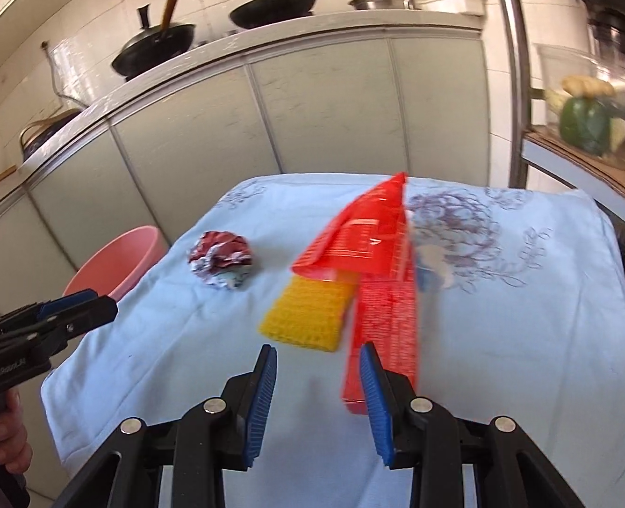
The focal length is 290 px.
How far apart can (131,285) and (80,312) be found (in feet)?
0.68

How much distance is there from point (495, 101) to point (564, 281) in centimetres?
92.4

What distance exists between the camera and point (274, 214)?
1.185 ft

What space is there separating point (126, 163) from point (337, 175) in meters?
0.63

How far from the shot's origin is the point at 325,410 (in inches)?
6.14

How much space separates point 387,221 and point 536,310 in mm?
134

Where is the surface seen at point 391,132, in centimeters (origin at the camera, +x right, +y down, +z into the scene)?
(23.5, -37.3, 79.7)

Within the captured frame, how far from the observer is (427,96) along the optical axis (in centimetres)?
74.9

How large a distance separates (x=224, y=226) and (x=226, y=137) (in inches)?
17.52

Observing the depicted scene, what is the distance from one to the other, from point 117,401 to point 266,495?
16.2cm

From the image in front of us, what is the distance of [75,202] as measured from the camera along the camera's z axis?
2.103ft

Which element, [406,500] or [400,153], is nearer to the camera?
[406,500]

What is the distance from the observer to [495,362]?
0.15 metres

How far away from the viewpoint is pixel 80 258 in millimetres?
734

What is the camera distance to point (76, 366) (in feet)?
0.71

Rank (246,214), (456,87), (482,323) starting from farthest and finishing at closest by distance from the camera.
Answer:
(456,87)
(246,214)
(482,323)

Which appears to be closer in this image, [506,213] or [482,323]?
[482,323]

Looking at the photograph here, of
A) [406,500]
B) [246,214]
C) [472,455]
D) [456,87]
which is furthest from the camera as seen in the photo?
[456,87]

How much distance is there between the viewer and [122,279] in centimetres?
47.9

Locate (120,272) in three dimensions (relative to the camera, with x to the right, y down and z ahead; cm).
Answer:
(-37.6, 2.8, 47.4)

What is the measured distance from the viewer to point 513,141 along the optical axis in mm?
383

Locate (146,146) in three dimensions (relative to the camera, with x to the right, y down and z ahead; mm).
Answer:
(-444, -298, 643)

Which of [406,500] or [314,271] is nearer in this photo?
[406,500]
